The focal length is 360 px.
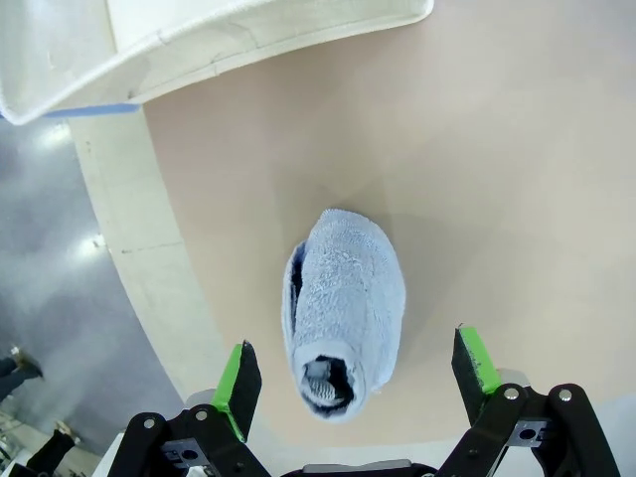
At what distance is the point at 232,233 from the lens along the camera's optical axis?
12.50 inches

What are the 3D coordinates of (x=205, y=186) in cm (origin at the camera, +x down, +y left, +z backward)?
(-5.0, 9.8, -30.3)

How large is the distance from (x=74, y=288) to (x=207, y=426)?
202.7cm

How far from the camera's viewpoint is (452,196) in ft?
0.893

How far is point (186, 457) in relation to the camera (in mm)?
89

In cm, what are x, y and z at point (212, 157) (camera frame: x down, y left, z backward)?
(-7.3, 8.9, -29.1)

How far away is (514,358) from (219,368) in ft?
5.044

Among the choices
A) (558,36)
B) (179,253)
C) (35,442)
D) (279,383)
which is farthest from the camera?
(35,442)

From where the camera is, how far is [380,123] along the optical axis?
26.0 centimetres

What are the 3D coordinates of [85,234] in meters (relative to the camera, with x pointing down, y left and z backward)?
(-0.043, 1.094, -1.463)

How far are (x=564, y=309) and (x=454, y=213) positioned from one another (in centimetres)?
16.2

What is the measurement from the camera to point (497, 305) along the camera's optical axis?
0.304m

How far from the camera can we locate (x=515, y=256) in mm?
282

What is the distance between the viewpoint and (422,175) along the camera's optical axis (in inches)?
10.62

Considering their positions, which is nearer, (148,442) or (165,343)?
(148,442)

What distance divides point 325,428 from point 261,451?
5.908ft

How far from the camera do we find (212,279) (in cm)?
34.2

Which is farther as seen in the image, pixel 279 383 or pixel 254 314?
pixel 279 383

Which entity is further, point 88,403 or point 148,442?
point 88,403

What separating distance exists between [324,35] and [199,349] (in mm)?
1605

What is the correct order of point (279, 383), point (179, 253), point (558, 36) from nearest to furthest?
point (558, 36) < point (279, 383) < point (179, 253)

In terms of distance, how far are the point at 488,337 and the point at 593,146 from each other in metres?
0.205

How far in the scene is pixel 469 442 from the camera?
7.3cm
